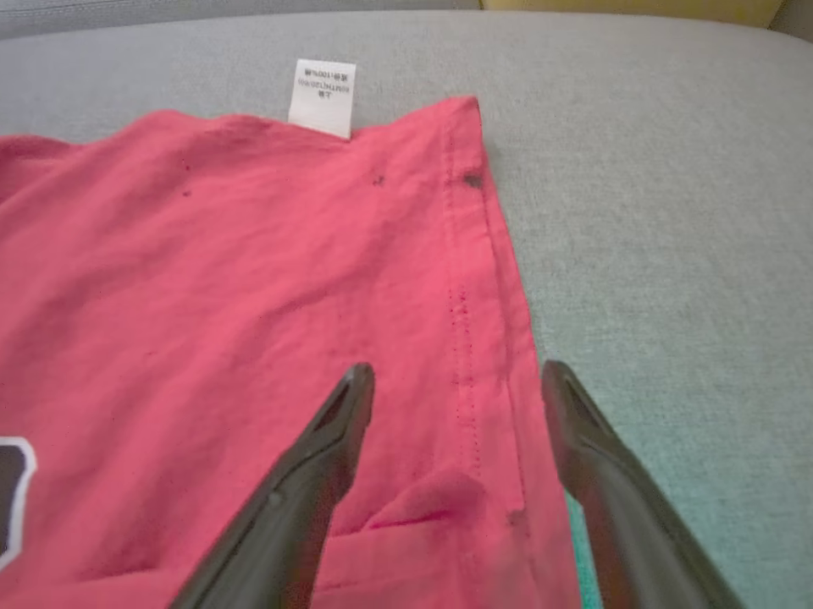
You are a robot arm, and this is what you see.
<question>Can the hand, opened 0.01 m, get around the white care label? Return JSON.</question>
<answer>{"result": false}</answer>
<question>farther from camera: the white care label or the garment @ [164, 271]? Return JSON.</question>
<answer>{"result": "white care label"}</answer>
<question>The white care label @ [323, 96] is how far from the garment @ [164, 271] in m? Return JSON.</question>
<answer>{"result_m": 0.106}</answer>
